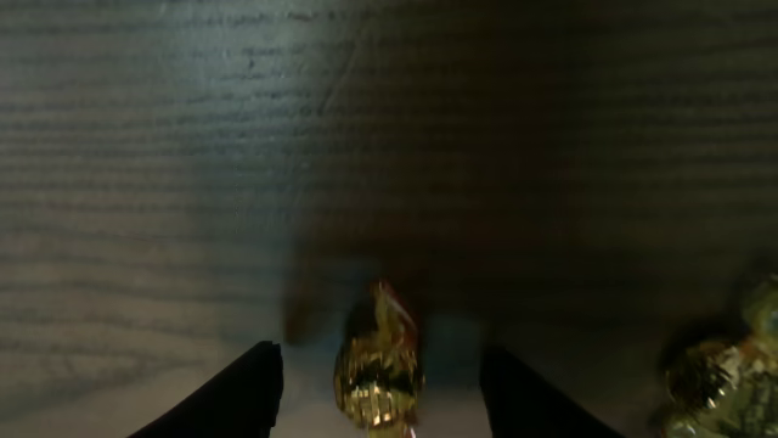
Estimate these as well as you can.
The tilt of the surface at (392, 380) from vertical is 45°.
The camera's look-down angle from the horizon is 67°.
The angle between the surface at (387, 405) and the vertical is 73°.
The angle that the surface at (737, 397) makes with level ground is 6°.
